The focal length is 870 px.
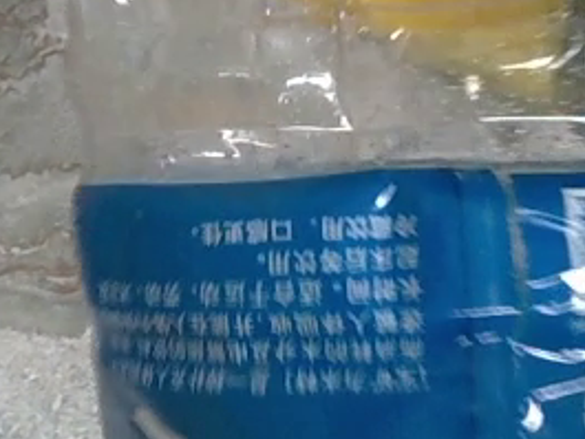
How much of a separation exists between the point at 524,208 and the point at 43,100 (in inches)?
12.50

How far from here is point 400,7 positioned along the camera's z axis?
0.08 metres

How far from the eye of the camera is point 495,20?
0.08 metres

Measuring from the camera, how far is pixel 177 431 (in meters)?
0.08

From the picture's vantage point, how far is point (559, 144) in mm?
86

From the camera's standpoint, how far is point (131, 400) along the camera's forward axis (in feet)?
0.28

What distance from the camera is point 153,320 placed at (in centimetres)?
8.1

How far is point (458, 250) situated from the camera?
7.2 centimetres

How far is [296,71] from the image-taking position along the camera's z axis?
84 mm

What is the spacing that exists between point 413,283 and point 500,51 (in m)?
0.03

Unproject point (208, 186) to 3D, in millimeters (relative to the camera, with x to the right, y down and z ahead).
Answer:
(-7, -3, 77)

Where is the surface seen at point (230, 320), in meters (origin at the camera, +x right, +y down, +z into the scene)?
(-0.005, 0.009, 0.076)

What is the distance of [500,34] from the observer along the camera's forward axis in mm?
84

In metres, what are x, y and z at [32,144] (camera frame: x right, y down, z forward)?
(-0.106, -0.031, 0.353)
